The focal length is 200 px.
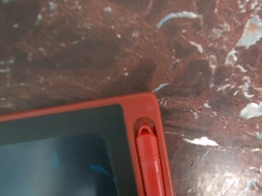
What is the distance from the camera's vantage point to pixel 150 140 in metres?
0.083

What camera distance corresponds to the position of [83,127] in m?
0.087

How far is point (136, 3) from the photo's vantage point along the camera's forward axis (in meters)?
0.083

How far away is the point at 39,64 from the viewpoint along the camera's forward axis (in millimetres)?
89

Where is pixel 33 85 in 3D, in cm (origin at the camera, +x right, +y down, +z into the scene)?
(-3.9, -0.4, 9.1)

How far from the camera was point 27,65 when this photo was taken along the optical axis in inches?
3.53

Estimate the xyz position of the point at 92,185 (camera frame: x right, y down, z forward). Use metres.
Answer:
(-0.016, 0.037, 0.089)

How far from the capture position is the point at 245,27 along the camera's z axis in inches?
3.14

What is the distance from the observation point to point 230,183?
88 mm

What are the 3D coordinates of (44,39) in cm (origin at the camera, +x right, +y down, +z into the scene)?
(-3.3, -2.1, 8.8)

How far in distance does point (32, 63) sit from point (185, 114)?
0.067 m

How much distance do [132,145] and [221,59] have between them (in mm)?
52

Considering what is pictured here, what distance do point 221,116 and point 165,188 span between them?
41 millimetres

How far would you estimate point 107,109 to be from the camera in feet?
0.282

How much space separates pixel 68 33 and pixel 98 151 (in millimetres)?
47

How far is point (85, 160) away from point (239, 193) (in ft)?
0.250

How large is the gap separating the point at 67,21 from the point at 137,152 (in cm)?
5.7

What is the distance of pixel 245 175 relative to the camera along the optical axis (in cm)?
8.7
